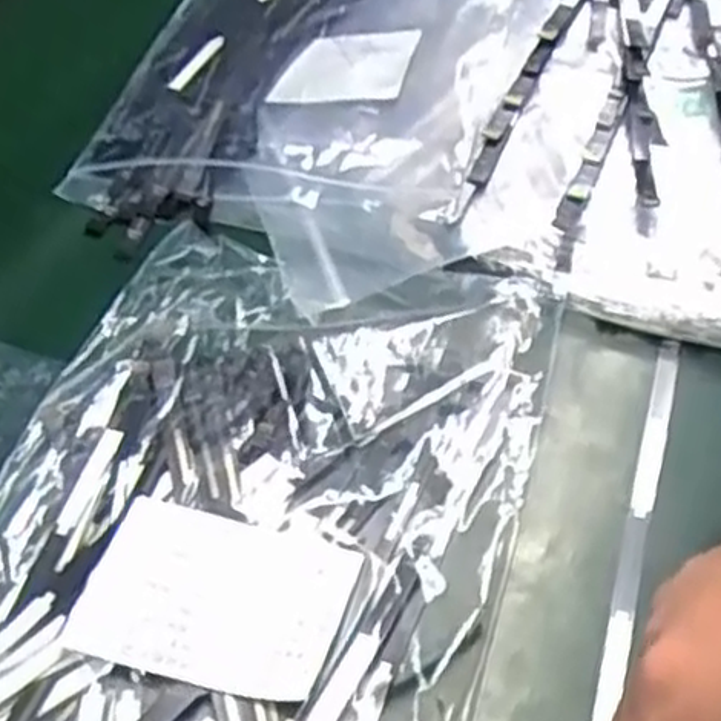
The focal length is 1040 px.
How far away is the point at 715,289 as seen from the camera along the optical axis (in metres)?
0.35

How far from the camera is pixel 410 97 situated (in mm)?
425

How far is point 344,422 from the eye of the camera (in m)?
0.32

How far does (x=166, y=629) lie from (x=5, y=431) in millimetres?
95

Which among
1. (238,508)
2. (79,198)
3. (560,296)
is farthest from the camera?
(79,198)

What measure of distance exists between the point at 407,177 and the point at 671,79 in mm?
126

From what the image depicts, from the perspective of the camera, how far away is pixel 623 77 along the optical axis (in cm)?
41.5

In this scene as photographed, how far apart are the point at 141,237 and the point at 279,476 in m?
0.13

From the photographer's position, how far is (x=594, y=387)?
1.128 ft

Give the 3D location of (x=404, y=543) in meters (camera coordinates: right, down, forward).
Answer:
(0.013, 0.053, 0.299)

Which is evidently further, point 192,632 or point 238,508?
point 238,508

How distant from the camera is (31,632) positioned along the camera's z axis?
0.29m

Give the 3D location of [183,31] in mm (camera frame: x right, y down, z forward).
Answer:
(-79, -147, 470)

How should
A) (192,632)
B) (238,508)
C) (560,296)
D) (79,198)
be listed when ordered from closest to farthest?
1. (192,632)
2. (238,508)
3. (560,296)
4. (79,198)

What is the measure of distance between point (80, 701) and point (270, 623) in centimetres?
5.2

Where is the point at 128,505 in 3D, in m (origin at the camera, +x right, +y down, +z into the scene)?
(-0.068, 0.043, 0.309)

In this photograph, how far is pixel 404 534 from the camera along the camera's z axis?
0.991ft

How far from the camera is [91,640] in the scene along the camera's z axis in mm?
278

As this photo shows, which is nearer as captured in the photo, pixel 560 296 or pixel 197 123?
pixel 560 296

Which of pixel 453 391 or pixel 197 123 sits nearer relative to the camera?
pixel 453 391

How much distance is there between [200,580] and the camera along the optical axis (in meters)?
0.29

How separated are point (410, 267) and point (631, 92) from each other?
0.12 m

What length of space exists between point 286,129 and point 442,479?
0.593ft
